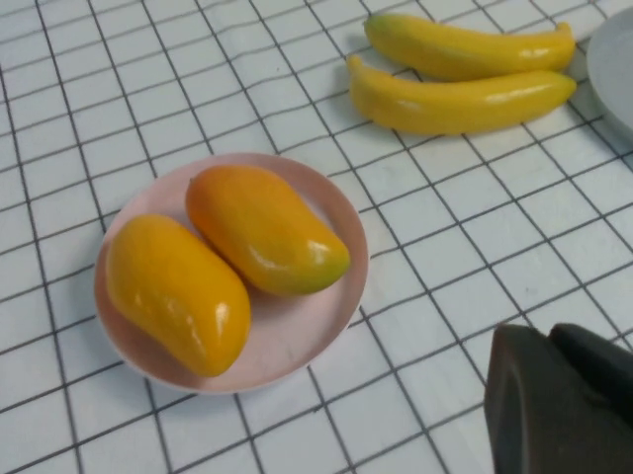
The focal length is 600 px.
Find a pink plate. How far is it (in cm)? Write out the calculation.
Pixel: (293, 330)
Edges: (106, 330), (357, 214)
Apparent size = √((357 − 106)² + (330 − 214)²) = 277 px
Physical size ≈ 18.1 cm
Depth = focal length × physical size ÷ apparent size = 600 × 18.1 ÷ 277 = 39.2 cm
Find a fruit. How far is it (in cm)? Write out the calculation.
Pixel: (170, 285)
Edges: (113, 238), (243, 344)
Apparent size = √((243 − 113)² + (344 − 238)²) = 168 px
Physical size ≈ 10.4 cm
Depth = focal length × physical size ÷ apparent size = 600 × 10.4 ÷ 168 = 37.1 cm
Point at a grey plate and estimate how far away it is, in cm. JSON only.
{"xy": [609, 53], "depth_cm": 49.9}
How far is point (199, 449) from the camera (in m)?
0.347
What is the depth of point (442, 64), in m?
0.486
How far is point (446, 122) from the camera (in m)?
0.452
